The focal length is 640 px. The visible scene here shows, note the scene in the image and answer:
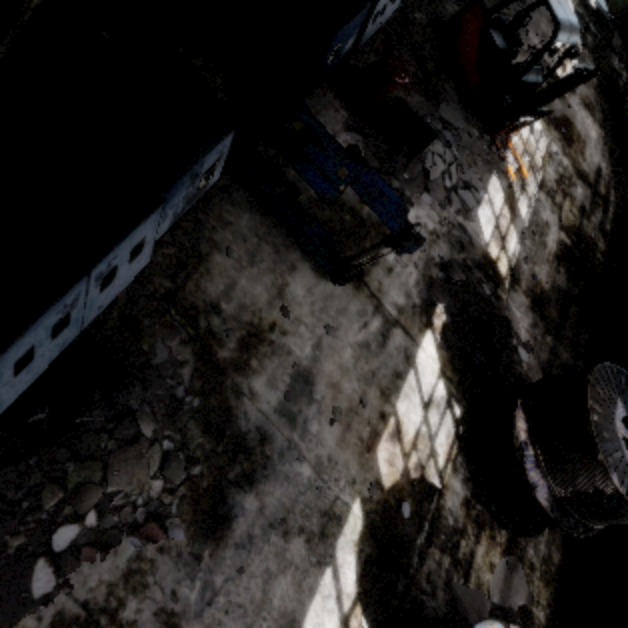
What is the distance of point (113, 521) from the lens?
6.27m

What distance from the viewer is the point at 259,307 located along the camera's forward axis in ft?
27.7

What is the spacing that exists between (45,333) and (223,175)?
4.48m

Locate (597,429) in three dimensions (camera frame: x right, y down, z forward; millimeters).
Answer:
(3594, 1368, 9428)

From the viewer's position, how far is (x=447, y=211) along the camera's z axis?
1219cm

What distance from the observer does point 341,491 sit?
8.53 metres

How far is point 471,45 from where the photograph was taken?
1381cm

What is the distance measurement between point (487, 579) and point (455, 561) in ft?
2.09

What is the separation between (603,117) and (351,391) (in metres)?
14.7

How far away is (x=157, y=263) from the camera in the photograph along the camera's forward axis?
7.54m

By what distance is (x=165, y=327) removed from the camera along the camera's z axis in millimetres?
7391

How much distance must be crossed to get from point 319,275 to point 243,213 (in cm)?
147

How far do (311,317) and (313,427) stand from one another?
1453 millimetres

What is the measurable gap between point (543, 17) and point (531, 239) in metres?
9.52

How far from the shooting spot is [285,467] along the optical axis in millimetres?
8041

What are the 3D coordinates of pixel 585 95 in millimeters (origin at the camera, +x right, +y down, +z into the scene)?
(7822, -6529, 19175)

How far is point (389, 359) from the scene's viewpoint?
388 inches

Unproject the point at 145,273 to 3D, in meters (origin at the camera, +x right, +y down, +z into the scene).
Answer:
(-2.01, -0.50, 7.39)
